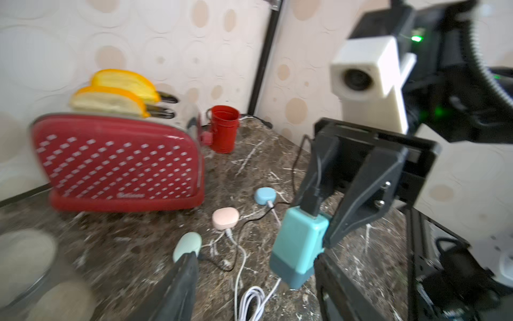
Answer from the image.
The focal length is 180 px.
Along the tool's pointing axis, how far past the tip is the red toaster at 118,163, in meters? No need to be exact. About 0.21 m.
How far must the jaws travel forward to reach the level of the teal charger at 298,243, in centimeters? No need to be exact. 2 cm from the fingertips.
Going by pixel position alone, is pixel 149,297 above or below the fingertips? Pixel 149,297 appears below the fingertips in the 2D image.
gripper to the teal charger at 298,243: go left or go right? Confirmed: right.
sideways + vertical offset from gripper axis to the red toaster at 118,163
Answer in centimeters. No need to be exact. Go 23 cm left and 5 cm down.
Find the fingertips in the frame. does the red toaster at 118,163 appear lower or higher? In the frame, the red toaster at 118,163 appears higher than the fingertips.
